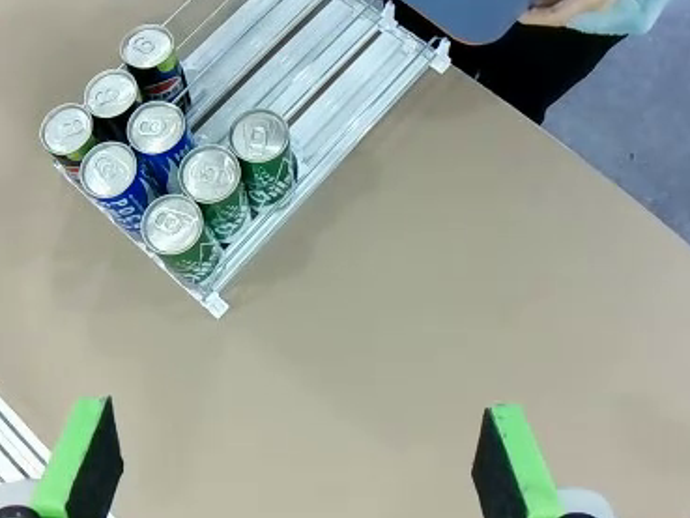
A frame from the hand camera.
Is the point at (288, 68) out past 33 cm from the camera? Yes.
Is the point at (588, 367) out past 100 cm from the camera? No.
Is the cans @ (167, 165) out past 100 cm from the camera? No.
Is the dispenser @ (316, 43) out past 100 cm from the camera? No.
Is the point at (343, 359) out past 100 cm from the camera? No.
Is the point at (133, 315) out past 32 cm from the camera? Yes.
